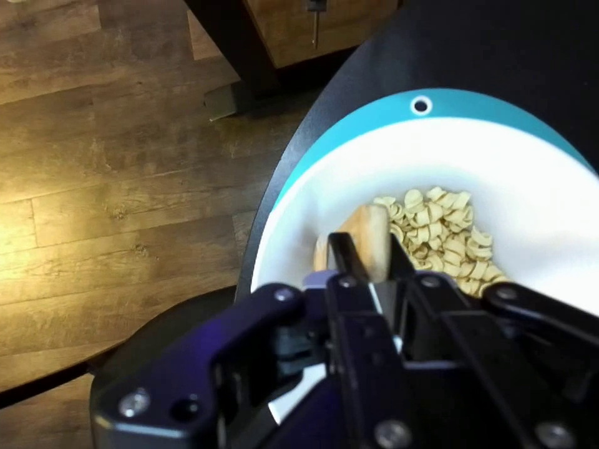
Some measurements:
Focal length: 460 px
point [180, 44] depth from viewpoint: 1.30 meters.
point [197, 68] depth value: 1.29 meters.
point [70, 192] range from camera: 1.32 meters.
